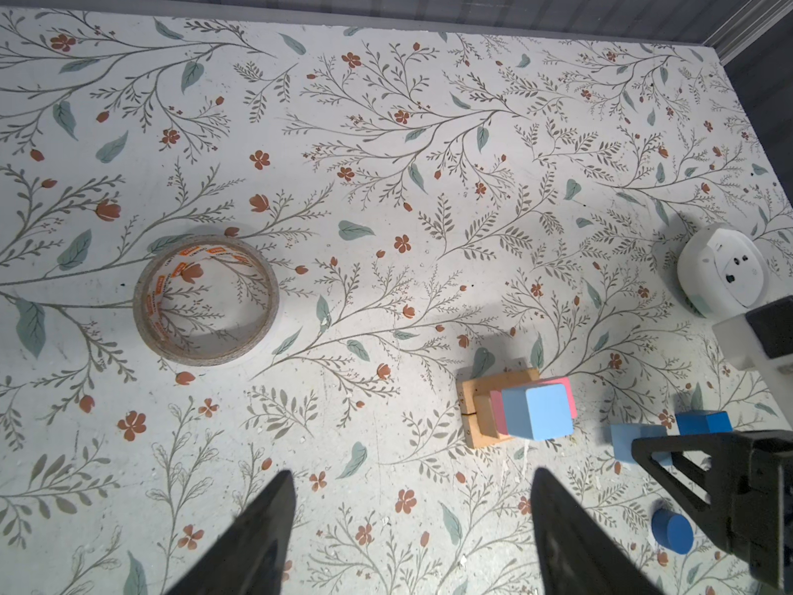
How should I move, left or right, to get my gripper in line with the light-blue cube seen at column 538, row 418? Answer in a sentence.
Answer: To center on the light-blue cube seen at column 538, row 418, the arm must translate right.
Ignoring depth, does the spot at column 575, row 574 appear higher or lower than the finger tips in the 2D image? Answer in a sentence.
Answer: The spot at column 575, row 574 is lower in the 2D image.
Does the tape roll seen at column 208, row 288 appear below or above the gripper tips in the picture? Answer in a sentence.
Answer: In the picture, the tape roll seen at column 208, row 288 is above the gripper tips.
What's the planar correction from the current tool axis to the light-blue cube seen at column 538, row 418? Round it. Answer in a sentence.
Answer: To center the light-blue cube seen at column 538, row 418 on the tool axis, the gripper moves 8 centimetres to the right and 7 centimetres down.
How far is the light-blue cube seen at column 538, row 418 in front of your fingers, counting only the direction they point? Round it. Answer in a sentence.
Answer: Counting only the direction the gripper points, the light-blue cube seen at column 538, row 418 is ahead of the jaw tips by 9 centimetres.
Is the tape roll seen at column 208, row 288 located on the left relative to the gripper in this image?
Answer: yes
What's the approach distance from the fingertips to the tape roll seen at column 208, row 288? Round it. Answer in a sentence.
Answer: The approach-axis offset between the TCP and the tape roll seen at column 208, row 288 is 17 centimetres.
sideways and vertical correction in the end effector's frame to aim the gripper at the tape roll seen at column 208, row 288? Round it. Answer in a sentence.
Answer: The sideways and vertical offset from the gripper's axis to the tape roll seen at column 208, row 288 is 15 centimetres to the left and 2 centimetres down.
